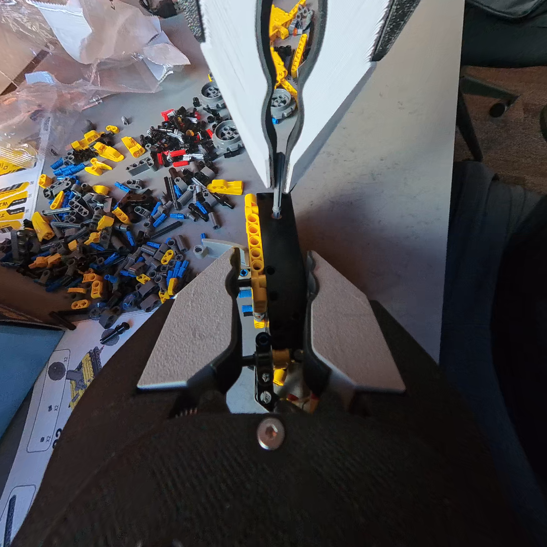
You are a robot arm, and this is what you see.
Question: Check the photo: how much farther is the booklet at (59, 393) than the thin grey pin at (277, 189)?
Answer: About 0.049 metres

Question: Check the photo: how much farther is the part-built model at (279, 266) than the spot at pixel (133, 395)?
Answer: About 0.074 metres

Question: Check the photo: how much farther is the spot at pixel (20, 455) than the yellow beam at (255, 234)?
Answer: About 0.033 metres

Question: Check the photo: how much farther is the spot at pixel (6, 285) than the spot at pixel (176, 304)?
Answer: About 0.132 metres

Question: What's the range from the camera to the white table at (385, 177)?
Answer: About 0.221 metres

